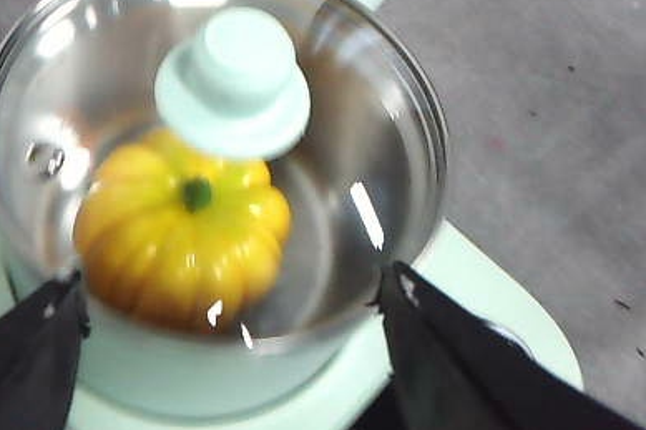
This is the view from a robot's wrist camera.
Depth estimate for the lid near [215, 110], please. (Unit: centimeters) 23.1 centimeters.
How wide is the lid near [215, 110], so I know how far to open the claw (centimeters)? 4.4 centimeters.
depth from camera for the pumpkin near [183, 246]
(Unit: centimeters) 26.7 centimeters.
